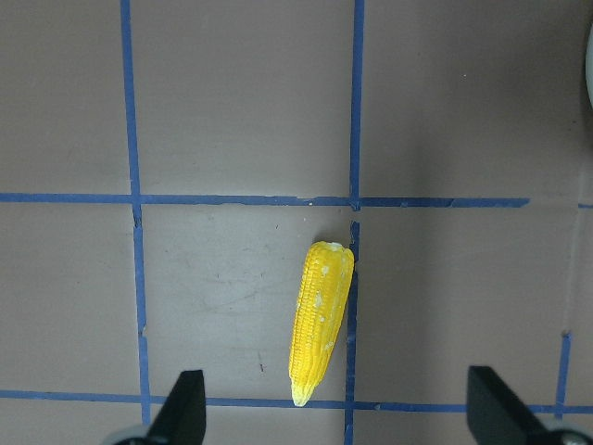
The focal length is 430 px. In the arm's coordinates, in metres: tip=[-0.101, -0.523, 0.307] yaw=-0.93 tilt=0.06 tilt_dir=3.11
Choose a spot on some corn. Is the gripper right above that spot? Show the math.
Corn: pixel (328, 268)
Spot straight below the gripper: (321, 231)
Offset right in the picture ≈ 0.006 m
Offset up in the picture ≈ -0.030 m
Picture right, in the arm's axes = (cos(yaw), sin(yaw)) = (cos(-0.93), sin(-0.93)) = (0.598, -0.802)
Picture up, in the arm's axes = (-sin(yaw), cos(yaw)) = (0.802, 0.598)
Move = offset right * picture right + offset up * picture up = 0.006 * (0.598, -0.802) + (-0.030) * (0.802, 0.598) = (-0.020, -0.023) m
Goal = tip + move = (-0.101, -0.523) + (-0.020, -0.023) = (-0.121, -0.546) m
Distance to move = sqrt((-0.020)^2 + (-0.023)^2) = 0.030 m
Lined up (within 0.02 m)? 0.030 >= 0.02, so no
